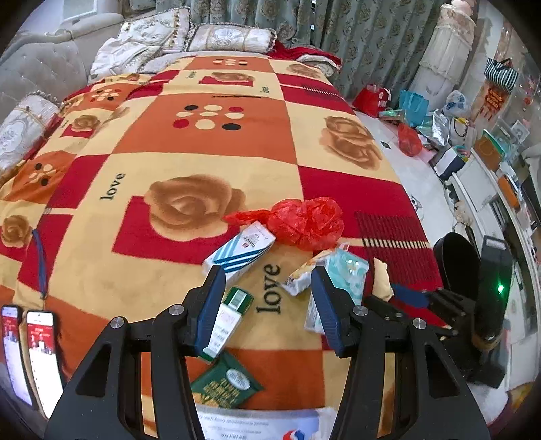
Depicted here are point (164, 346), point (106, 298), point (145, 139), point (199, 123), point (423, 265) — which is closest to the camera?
point (164, 346)

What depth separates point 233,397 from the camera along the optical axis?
129 mm

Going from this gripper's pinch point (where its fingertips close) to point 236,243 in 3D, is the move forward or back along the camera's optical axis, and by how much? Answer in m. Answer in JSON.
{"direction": "forward", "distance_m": 0.065}

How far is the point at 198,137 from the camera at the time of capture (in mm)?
328

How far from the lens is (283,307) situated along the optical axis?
197 mm

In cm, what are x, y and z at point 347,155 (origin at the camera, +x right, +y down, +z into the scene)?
(15.1, -12.6, 36.3)

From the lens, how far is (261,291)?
204mm

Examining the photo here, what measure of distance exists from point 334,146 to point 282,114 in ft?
0.45

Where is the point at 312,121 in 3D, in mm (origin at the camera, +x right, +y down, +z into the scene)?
(98, -221, 417)

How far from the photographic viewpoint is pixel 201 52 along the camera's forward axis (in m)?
1.05

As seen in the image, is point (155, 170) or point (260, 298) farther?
point (155, 170)

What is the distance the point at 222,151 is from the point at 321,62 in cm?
111.2

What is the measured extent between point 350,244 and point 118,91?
3.507 ft

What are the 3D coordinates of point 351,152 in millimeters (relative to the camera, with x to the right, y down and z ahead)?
(165, -136, 372)

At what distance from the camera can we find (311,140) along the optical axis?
37.0 cm

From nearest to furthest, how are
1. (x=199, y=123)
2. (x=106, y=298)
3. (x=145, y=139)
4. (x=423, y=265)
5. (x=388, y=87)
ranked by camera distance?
1. (x=106, y=298)
2. (x=423, y=265)
3. (x=145, y=139)
4. (x=199, y=123)
5. (x=388, y=87)

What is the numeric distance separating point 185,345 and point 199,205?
8.02 inches

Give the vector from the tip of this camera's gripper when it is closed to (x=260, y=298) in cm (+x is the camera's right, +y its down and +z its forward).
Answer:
(-0.7, 4.2, 6.9)

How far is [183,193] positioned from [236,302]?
16.0 cm

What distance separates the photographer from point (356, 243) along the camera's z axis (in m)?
0.25

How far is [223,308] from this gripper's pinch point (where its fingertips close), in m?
0.07

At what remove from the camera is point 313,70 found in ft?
2.39

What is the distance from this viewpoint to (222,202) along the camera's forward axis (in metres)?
0.26

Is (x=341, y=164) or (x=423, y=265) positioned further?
(x=341, y=164)

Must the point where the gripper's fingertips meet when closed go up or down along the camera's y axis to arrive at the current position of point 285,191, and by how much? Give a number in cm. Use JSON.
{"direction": "up", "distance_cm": 7.5}

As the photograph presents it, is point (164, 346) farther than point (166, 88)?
No

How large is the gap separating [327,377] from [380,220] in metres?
0.23
